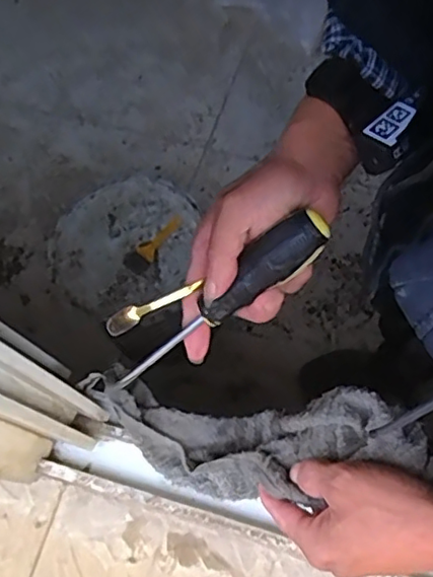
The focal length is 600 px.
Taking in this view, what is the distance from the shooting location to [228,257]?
0.395 metres

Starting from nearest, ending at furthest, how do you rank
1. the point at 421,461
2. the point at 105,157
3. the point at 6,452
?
the point at 421,461
the point at 6,452
the point at 105,157

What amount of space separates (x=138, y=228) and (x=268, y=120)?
2.035 feet

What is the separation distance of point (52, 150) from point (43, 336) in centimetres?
49.7

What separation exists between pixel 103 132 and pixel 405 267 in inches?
54.84

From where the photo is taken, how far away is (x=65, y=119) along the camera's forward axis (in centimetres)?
163.6

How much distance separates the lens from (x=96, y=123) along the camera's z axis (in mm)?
1620

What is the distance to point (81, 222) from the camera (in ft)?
3.834

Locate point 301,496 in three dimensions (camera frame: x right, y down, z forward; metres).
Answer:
(0.062, 0.150, 0.432)

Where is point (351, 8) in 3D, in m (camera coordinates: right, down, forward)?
(0.093, -0.192, 0.406)

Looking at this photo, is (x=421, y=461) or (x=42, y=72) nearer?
(x=421, y=461)

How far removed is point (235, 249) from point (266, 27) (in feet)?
4.770

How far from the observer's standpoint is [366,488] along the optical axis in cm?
37.7

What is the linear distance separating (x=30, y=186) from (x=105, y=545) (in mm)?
1202

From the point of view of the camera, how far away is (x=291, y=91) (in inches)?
64.98

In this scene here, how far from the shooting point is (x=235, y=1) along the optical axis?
1.652 metres

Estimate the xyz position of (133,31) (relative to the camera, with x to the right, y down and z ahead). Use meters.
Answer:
(-0.233, -0.732, 1.748)

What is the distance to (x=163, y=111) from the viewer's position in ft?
5.330

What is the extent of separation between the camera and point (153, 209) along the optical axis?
1.163 m

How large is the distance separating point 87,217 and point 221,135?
0.553m

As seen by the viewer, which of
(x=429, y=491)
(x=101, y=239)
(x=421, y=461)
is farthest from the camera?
(x=101, y=239)

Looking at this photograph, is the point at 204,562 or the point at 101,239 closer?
the point at 204,562

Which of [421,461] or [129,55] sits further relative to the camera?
[129,55]
